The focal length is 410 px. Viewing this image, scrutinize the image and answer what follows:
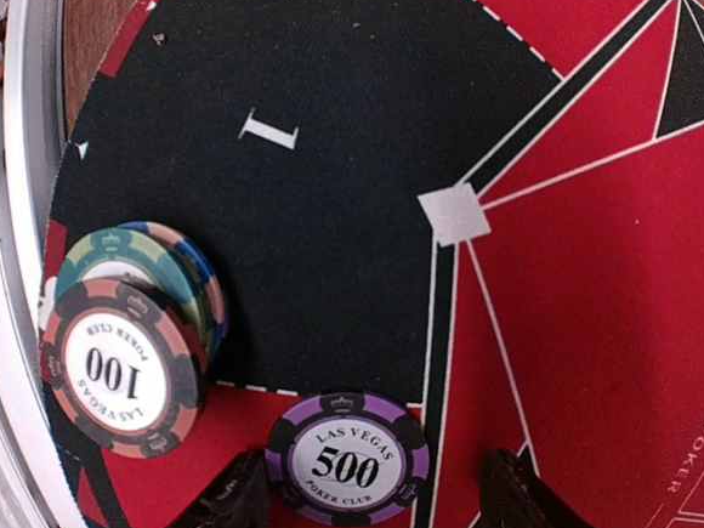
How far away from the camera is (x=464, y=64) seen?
0.086 meters

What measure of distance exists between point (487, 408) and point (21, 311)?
13.4 centimetres

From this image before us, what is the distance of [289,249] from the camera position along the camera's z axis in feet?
0.297

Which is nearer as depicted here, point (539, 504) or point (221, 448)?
point (539, 504)

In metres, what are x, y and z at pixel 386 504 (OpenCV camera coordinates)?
(0.008, 0.061, 0.093)

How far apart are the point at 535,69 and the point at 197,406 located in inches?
4.17

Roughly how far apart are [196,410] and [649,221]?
11.5cm

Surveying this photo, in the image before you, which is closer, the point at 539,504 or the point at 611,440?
the point at 539,504

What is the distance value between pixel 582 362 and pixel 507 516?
43 millimetres

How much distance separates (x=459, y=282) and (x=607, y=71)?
0.225ft

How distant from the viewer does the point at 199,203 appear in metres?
0.090

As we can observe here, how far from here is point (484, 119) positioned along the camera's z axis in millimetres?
87

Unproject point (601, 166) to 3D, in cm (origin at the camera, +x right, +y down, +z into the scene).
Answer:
(6.1, -2.4, 8.7)

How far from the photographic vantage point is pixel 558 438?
9.3cm

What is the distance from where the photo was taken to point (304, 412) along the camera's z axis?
0.091 meters

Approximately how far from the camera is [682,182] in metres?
0.086

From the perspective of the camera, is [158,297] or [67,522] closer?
[158,297]

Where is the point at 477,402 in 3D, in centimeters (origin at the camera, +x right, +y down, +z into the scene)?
(3.0, 3.3, 9.2)

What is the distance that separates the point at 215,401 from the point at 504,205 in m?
0.082

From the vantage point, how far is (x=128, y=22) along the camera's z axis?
0.086 m

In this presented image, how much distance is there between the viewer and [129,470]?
96mm
